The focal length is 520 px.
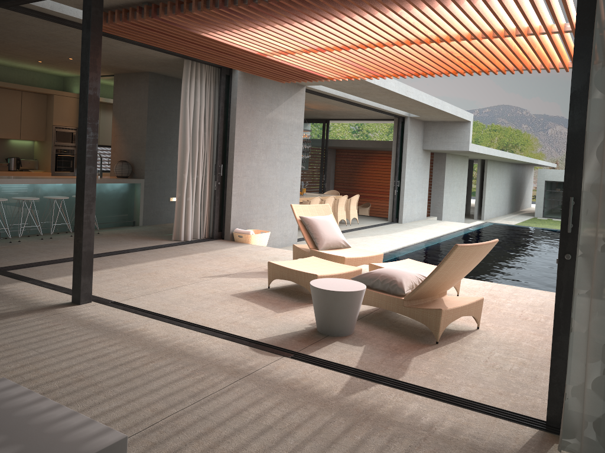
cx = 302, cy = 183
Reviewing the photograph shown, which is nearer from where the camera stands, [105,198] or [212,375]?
[212,375]

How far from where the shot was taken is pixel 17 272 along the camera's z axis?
5848mm

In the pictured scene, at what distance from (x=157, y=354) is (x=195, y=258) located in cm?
361

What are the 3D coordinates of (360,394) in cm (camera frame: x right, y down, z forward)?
(35, 128, 315)

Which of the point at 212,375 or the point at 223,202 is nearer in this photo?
the point at 212,375

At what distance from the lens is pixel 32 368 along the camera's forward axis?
10.7 ft

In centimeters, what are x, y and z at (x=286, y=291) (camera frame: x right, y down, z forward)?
(-17, 118, 565)

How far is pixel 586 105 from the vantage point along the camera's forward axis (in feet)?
9.10

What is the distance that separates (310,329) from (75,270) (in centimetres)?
217

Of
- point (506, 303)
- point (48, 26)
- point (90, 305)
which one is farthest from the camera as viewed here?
point (48, 26)

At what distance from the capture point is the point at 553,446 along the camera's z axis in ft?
8.76

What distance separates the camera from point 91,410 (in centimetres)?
278

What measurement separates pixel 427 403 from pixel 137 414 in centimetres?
164

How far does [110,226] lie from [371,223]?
8008mm

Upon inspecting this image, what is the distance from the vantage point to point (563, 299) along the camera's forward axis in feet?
9.30

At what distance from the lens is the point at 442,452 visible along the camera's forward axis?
2557 mm

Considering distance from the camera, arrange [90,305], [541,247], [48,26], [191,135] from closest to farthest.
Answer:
[90,305] < [48,26] < [191,135] < [541,247]

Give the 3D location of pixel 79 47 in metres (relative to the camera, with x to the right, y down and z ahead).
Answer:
(-3.40, -2.07, 7.96)

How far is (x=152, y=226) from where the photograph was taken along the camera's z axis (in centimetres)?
997

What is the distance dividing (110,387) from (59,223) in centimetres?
611

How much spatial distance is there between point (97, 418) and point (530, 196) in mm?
39807

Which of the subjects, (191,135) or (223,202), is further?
(223,202)

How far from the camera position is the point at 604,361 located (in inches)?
94.6
